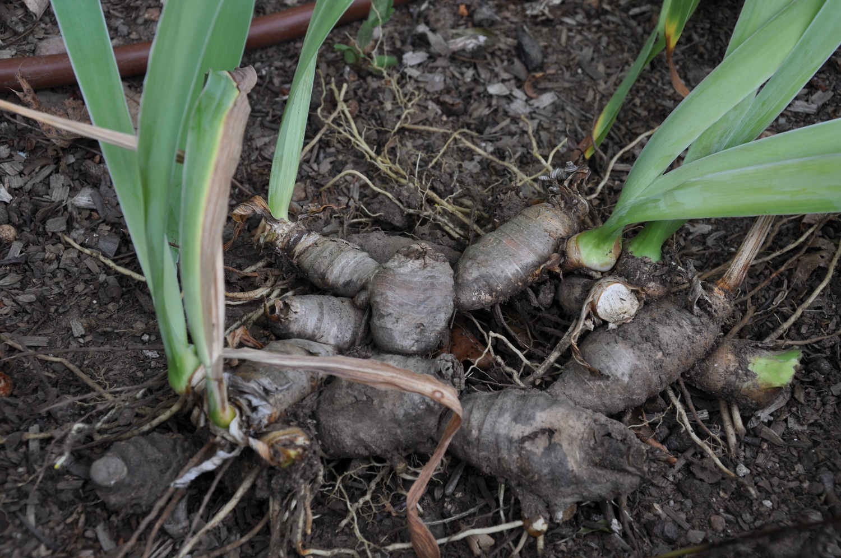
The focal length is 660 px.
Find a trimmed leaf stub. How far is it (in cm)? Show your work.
Position in the image: (744, 373)
Endpoints: (686, 375), (799, 367)
Span in pixels = sqrt((799 - 686)**2 + (375 - 367)**2) = 113 px
True span ~ 4.7 cm
Depth = focal length * true span / span in pixels = 660 * 4.7 / 113 = 27.5 cm
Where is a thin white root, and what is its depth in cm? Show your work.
Position in the image: (694, 436)
Endpoints: (666, 387), (733, 477)
Span in pixels = sqrt((733 - 666)**2 + (477 - 387)**2) = 112 px
True span ~ 4.6 cm
Depth = focal length * true span / span in pixels = 660 * 4.6 / 112 = 27.1 cm
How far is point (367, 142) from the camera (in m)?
0.362
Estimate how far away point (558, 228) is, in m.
0.294
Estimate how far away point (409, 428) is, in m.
0.255
